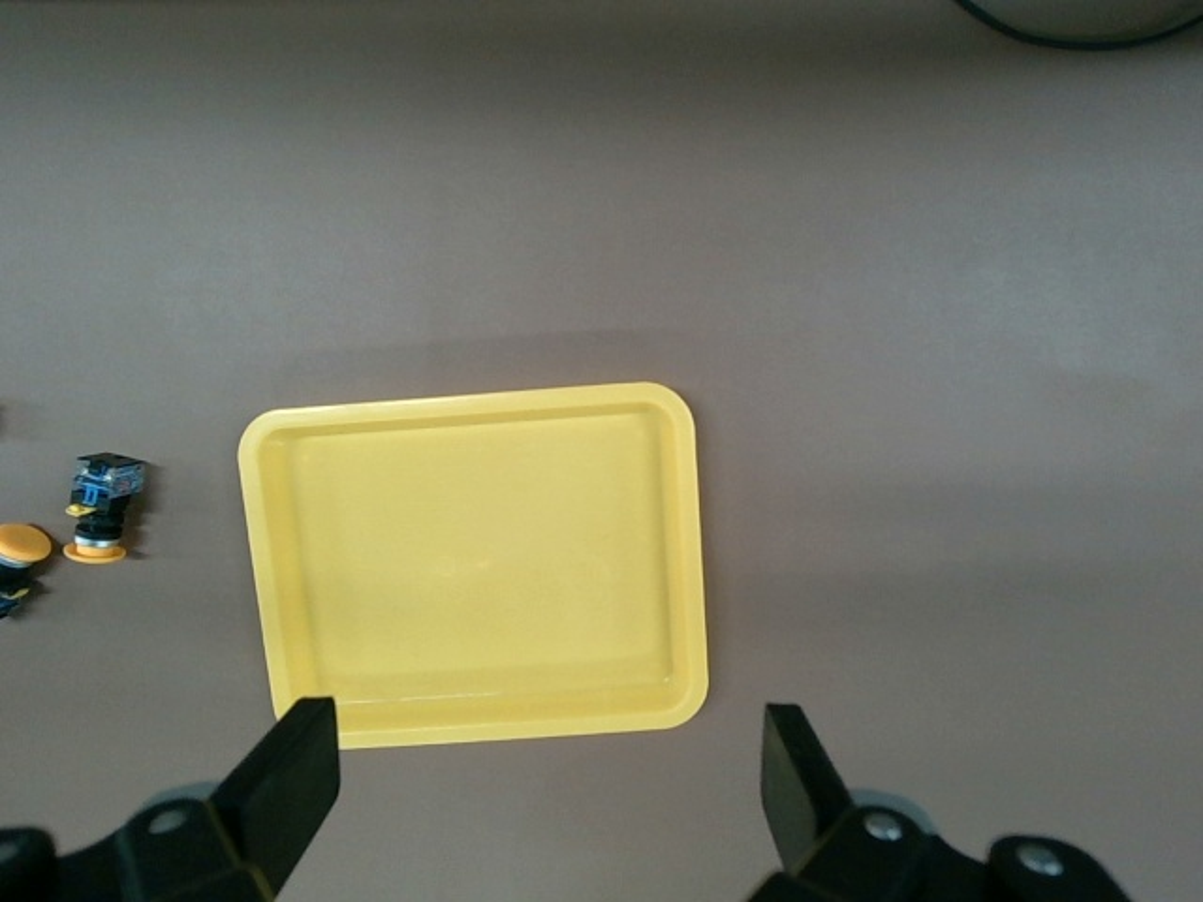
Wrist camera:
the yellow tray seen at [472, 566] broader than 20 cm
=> Yes
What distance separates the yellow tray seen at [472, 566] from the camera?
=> Roughly 22.3 in
